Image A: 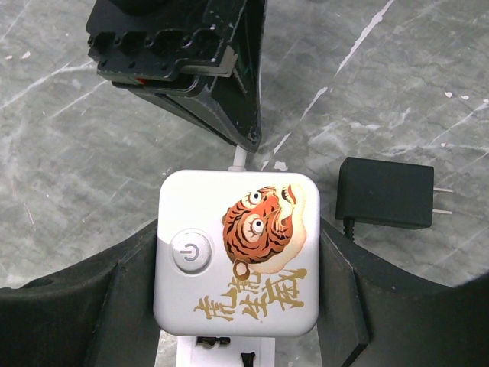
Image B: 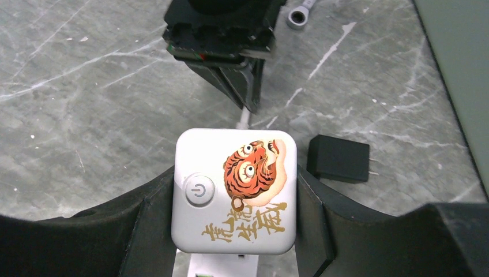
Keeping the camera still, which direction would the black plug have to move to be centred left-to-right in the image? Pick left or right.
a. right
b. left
b. left
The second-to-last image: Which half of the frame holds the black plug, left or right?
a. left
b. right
b. right
